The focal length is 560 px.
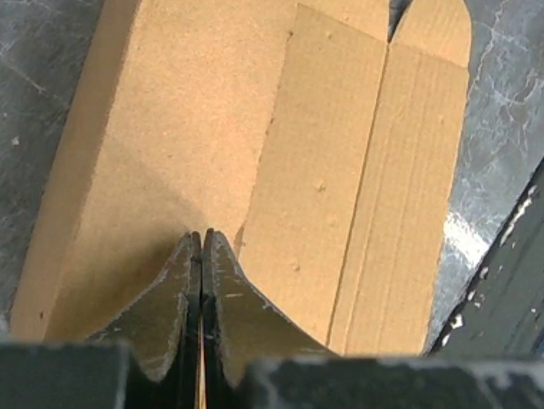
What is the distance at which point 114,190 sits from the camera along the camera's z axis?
137 mm

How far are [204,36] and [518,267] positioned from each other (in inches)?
9.96

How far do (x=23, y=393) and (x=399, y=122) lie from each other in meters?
0.28

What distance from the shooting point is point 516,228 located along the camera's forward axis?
1.093ft

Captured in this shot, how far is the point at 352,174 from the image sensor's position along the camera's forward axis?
0.28 m

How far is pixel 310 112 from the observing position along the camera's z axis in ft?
0.87

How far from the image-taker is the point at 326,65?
271mm

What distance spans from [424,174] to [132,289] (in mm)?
197

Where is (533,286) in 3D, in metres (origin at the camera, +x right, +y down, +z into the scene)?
(0.147, 0.046, 0.338)

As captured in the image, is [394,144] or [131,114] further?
[394,144]

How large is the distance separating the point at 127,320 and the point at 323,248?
0.612ft

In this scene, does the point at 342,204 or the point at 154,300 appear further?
the point at 342,204

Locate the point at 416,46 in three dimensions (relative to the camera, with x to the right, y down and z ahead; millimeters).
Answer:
(75, -82, 298)

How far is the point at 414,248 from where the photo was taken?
0.965 feet

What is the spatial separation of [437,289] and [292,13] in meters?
0.19

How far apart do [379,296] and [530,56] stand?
176 mm

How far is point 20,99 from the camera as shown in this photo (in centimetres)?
20.8

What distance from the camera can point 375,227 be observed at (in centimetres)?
28.2

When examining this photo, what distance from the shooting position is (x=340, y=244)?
0.896 ft

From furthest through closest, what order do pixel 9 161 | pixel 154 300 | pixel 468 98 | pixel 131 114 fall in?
1. pixel 468 98
2. pixel 9 161
3. pixel 131 114
4. pixel 154 300

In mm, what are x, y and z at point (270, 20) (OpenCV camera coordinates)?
(-1, -54, 164)

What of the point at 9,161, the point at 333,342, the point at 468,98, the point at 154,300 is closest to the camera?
the point at 154,300

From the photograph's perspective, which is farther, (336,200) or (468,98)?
(468,98)
